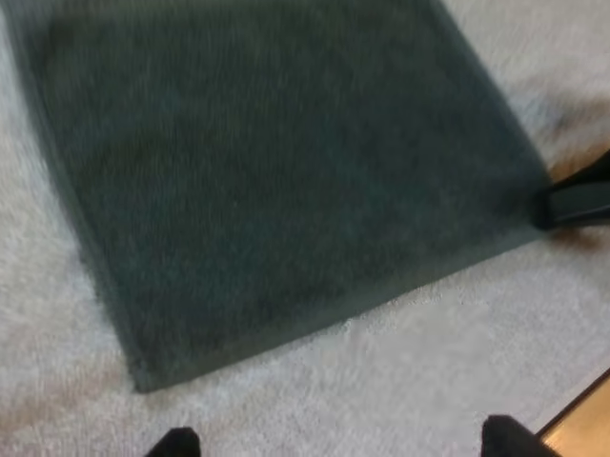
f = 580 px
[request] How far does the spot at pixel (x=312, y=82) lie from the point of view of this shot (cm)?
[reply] Approx. 38.8 centimeters.
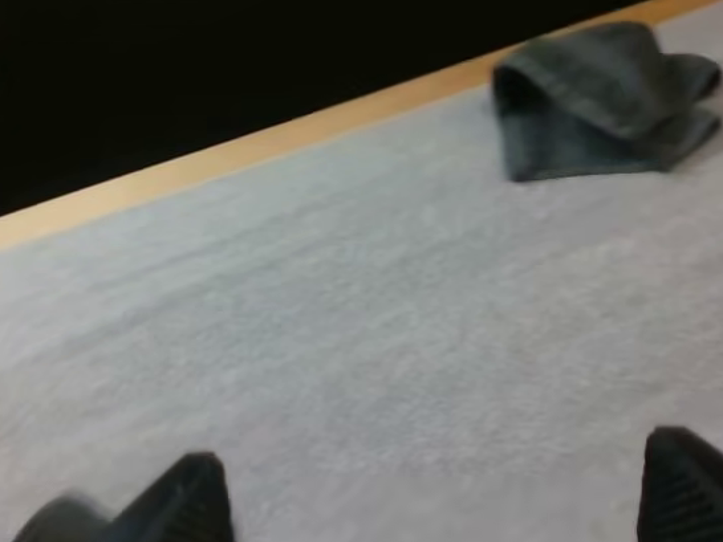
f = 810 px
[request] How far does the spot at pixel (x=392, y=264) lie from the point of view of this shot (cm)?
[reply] Approx. 53.7 centimeters.
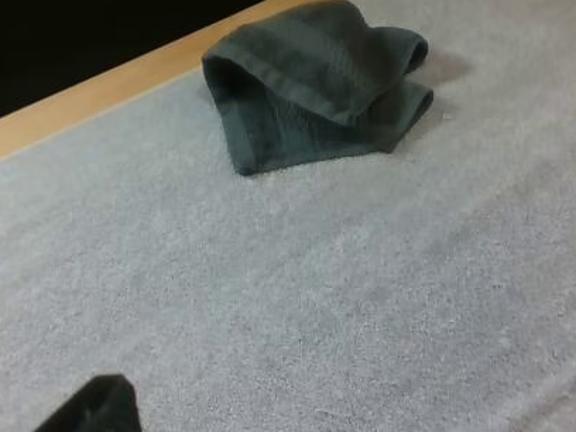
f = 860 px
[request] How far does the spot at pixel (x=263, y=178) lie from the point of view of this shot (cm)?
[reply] Approx. 60.2 centimeters.
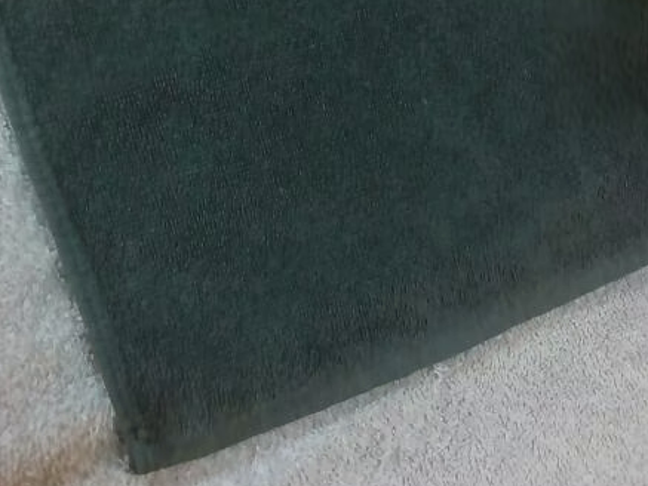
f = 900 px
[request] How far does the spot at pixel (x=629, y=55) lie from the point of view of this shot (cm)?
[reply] Approx. 41.9 centimeters.
